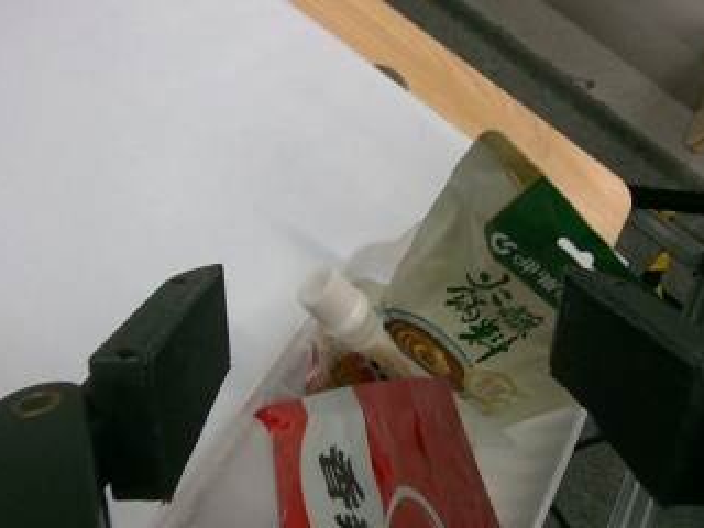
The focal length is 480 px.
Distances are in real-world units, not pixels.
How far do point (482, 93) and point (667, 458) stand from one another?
0.425 m

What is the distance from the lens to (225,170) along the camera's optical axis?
33.6cm

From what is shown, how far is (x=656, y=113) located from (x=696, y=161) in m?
0.176

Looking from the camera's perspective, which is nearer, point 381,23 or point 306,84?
point 306,84

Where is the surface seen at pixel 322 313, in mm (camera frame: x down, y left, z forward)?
(16, 10, 155)

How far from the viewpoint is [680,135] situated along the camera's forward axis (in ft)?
4.497

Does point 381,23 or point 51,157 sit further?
point 381,23

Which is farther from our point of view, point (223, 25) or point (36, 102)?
point (223, 25)

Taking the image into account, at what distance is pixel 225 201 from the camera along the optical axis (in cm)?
32.9

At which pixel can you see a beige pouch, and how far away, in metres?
(467, 309), 0.260 metres

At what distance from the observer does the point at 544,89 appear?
1.310 metres

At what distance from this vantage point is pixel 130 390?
0.214 feet

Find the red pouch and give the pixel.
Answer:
(390, 463)

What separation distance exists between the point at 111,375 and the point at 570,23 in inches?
66.01

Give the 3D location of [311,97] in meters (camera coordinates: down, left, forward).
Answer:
(-0.130, 0.032, 0.373)

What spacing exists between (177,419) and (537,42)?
5.059ft

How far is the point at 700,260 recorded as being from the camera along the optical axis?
1241 millimetres

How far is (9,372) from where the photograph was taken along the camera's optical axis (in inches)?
10.40

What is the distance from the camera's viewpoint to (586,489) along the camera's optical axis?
1010 millimetres
